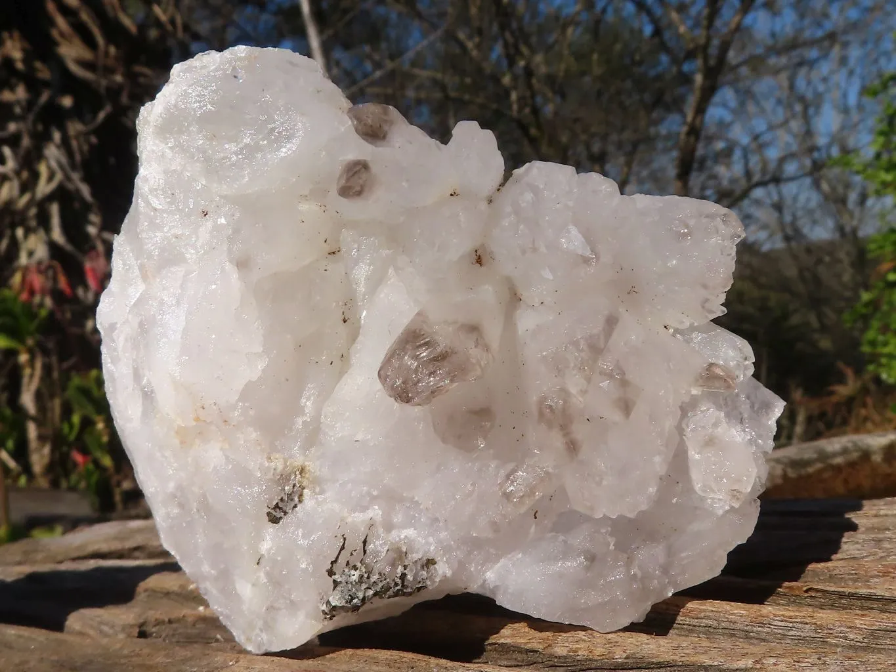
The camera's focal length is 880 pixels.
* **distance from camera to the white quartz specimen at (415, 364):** 17.2 cm.
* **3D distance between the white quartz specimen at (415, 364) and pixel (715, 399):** 6.3 cm.
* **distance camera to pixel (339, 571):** 18.0 cm.
